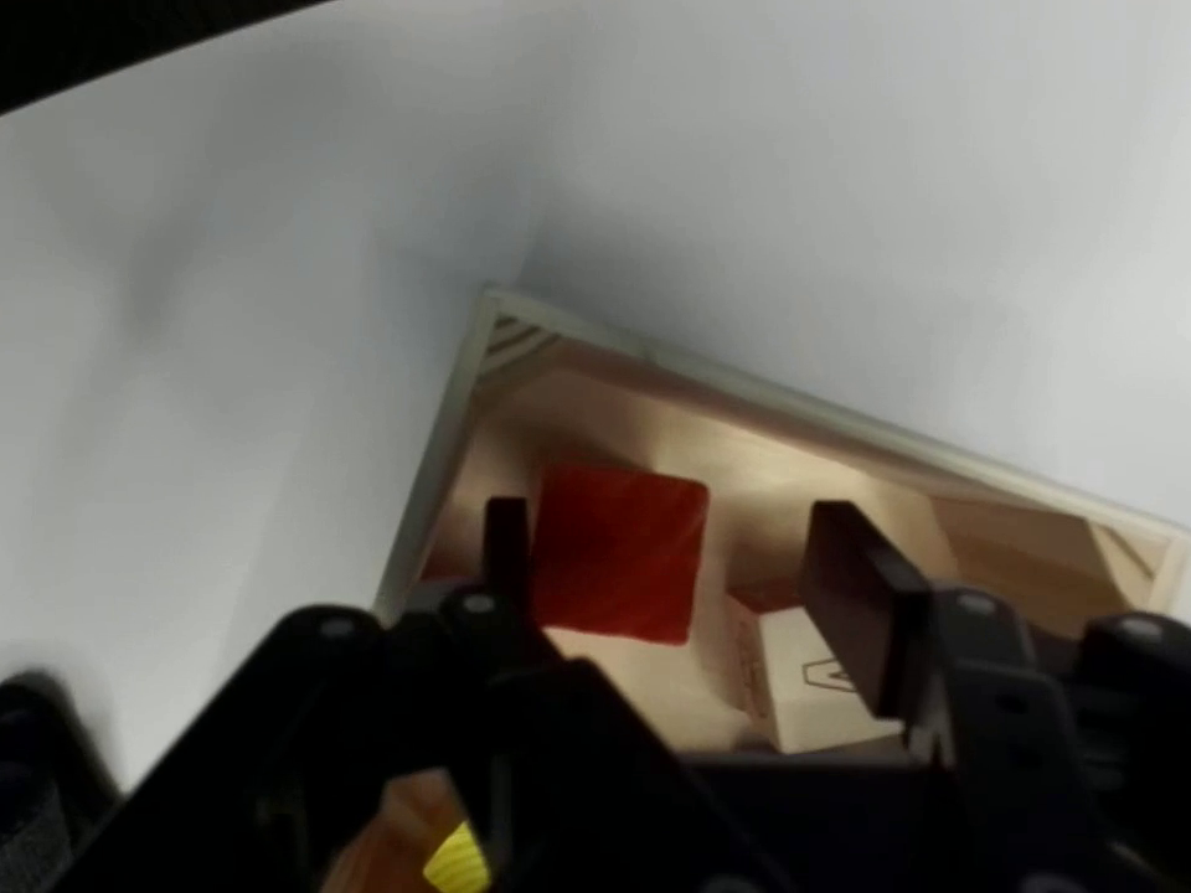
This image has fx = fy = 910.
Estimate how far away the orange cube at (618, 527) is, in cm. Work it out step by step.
Physical span: about 3.3 cm
Edge pixels: (603, 635), (627, 467)
Span in pixels = sqrt((627 - 603)^2 + (635 - 467)^2) = 170 px
Distance from the camera = focal length * physical span / span in pixels = 910 * 3.3 / 170 = 17.7 cm
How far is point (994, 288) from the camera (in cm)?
22.2
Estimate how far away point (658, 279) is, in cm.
22.2
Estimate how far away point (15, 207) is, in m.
0.22
